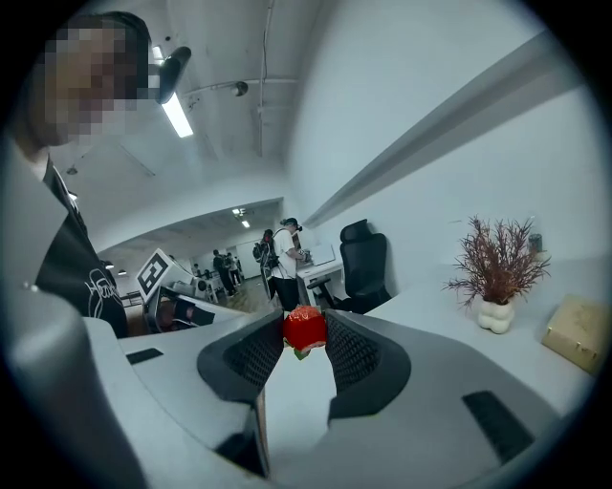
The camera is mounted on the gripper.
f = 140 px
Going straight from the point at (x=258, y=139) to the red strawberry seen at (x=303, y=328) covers 301 cm.
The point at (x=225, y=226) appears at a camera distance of 447 cm.
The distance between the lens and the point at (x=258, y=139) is 225 cm.
